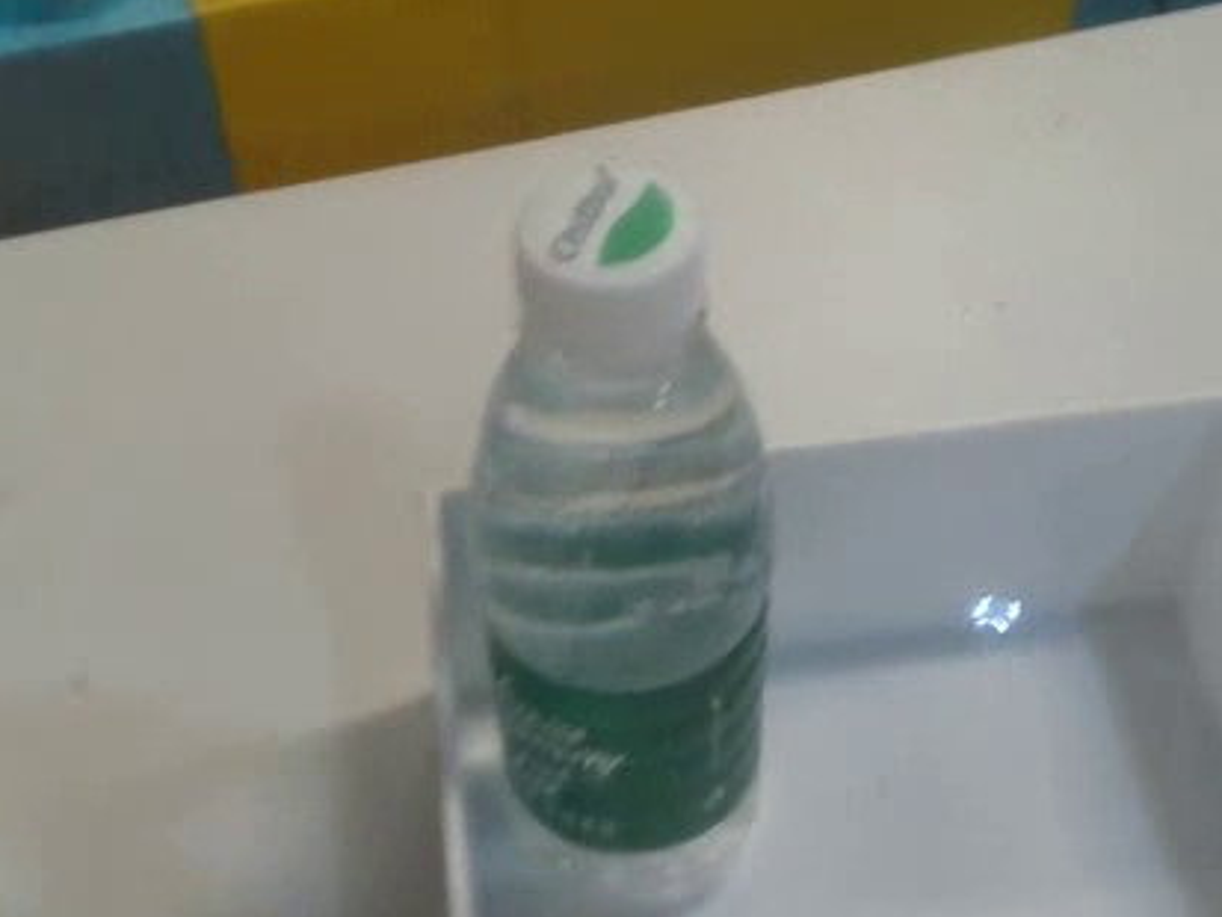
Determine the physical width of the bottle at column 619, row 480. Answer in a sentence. A grasp on the bottle at column 619, row 480 requires a jaw opening of about 2.2 inches.
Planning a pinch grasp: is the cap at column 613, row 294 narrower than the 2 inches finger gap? yes
